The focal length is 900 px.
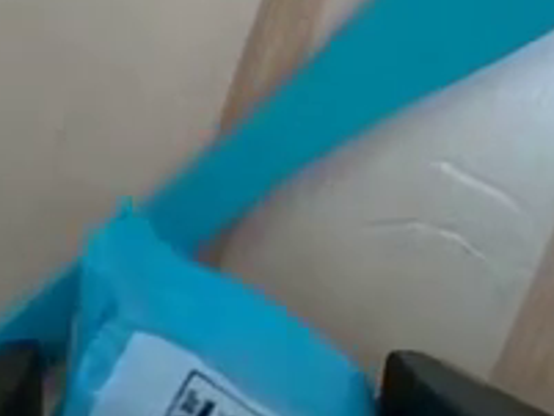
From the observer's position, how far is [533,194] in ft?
0.379

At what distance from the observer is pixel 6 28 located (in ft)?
0.352

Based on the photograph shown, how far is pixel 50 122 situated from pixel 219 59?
0.073 feet

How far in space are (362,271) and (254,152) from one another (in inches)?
0.80

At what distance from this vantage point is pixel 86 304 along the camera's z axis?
0.317 ft

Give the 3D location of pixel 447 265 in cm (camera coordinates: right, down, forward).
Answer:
(2.1, 0.7, 11.6)

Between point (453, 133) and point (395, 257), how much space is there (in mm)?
17

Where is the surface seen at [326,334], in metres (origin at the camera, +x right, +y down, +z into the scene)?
(0.006, 0.016, 0.116)

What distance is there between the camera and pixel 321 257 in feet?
0.378

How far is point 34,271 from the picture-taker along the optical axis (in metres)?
0.112

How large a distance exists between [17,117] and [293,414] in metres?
0.050

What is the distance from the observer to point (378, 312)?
0.117m

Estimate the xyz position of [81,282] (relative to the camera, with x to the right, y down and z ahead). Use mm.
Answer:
(-23, 9, 102)

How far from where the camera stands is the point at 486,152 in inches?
4.50

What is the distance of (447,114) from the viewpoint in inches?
4.45

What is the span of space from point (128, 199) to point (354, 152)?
28mm

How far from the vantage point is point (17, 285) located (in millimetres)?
112
